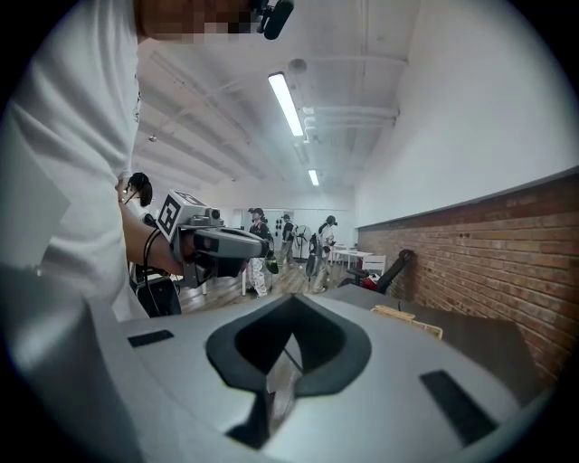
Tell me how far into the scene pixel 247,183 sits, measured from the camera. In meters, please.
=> 5.97 metres
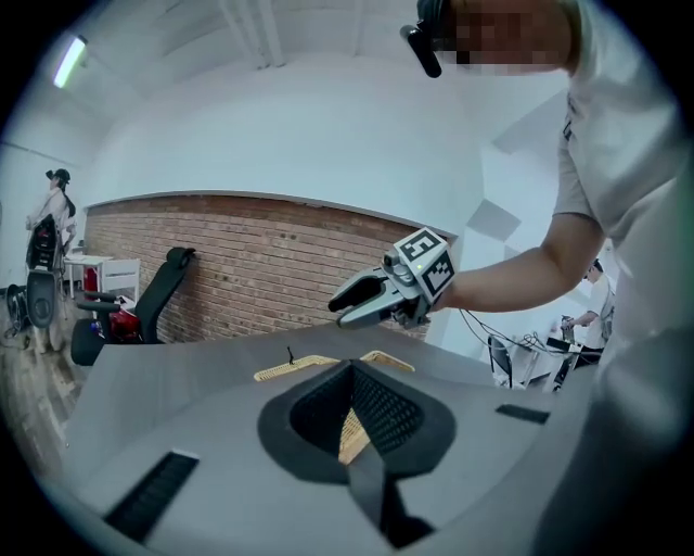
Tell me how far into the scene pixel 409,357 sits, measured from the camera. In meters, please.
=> 0.61 metres
